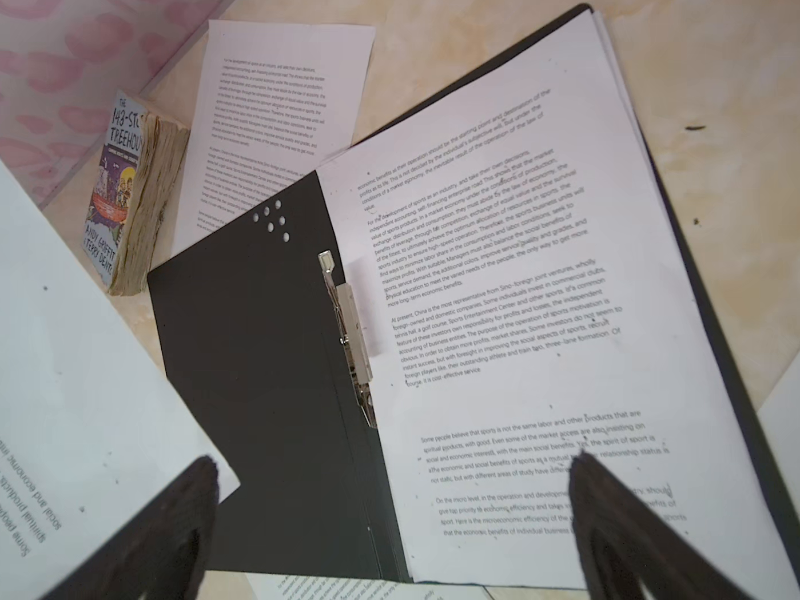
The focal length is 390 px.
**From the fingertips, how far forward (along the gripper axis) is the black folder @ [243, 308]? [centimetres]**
Still 25.1 centimetres.

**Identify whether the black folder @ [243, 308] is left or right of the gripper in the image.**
The answer is left.

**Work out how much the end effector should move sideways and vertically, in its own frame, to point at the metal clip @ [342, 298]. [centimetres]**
It's 3.5 centimetres to the left and 7.7 centimetres down in the gripper's frame.

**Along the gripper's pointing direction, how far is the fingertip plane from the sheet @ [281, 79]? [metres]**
0.320 metres more.

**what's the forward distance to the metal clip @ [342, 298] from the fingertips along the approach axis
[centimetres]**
19.9 centimetres.

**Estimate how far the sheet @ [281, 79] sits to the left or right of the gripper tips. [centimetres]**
Looks like 9.5 centimetres to the left.

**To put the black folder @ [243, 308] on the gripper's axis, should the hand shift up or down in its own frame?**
The gripper should go down.

